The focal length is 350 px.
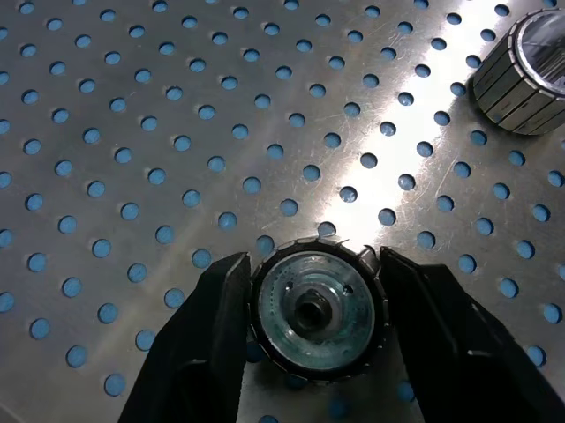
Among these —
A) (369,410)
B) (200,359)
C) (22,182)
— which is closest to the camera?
(200,359)

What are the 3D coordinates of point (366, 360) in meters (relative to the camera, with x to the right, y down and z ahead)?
(0.022, 0.040, 0.093)

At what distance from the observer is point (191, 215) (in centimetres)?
12.4

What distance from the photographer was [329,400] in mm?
105

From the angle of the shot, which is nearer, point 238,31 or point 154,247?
point 154,247

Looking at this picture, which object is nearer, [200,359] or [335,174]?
[200,359]

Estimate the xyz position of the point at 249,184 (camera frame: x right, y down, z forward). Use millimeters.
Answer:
(-13, -10, 128)

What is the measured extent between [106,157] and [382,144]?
0.104 meters

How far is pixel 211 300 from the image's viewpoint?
0.076 meters

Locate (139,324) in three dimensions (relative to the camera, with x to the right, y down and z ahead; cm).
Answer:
(-4.8, 3.7, 11.4)

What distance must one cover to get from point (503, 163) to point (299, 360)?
10.5 centimetres

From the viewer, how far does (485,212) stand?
0.412ft

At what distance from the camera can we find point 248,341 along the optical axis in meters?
0.115

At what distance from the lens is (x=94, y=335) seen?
112 millimetres

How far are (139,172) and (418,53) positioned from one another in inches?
4.79

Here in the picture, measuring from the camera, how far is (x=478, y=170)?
0.427 feet

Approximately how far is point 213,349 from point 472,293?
0.305 ft

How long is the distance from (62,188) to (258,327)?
3.47 inches

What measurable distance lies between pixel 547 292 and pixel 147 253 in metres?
0.138

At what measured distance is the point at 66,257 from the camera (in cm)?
11.9

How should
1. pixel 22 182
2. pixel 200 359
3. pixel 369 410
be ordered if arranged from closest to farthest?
pixel 200 359 < pixel 369 410 < pixel 22 182

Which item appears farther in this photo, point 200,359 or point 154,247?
point 154,247

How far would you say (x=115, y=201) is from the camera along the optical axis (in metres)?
0.125
